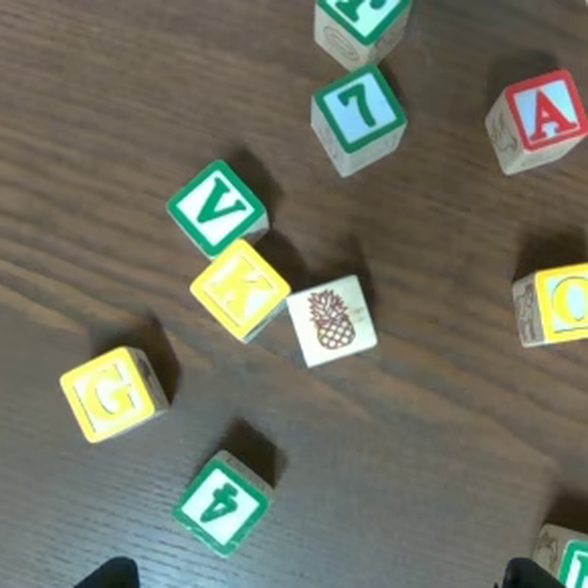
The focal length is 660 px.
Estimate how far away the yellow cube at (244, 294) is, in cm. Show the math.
Real span ≈ 3.3 cm
Endpoints: (212, 262), (269, 319)
Apparent span = √((269 − 212)² + (319 − 262)²) = 81 px
Depth = focal length × real span ÷ apparent span = 660 × 3.3 ÷ 81 = 26.9 cm
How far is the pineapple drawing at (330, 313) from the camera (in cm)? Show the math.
Real span ≈ 2.3 cm
Endpoints: (324, 292), (340, 346)
Apparent span = √((340 − 324)² + (346 − 292)²) = 56 px
Depth = focal length × real span ÷ apparent span = 660 × 2.3 ÷ 56 = 27.1 cm
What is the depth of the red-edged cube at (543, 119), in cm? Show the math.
Real span ≈ 3.8 cm
Endpoints: (490, 137), (580, 107)
Apparent span = √((580 − 490)² + (137 − 107)²) = 95 px
Depth = focal length × real span ÷ apparent span = 660 × 3.8 ÷ 95 = 26.4 cm
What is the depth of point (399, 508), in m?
0.294
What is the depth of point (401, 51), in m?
0.300
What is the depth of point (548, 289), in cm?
26.7
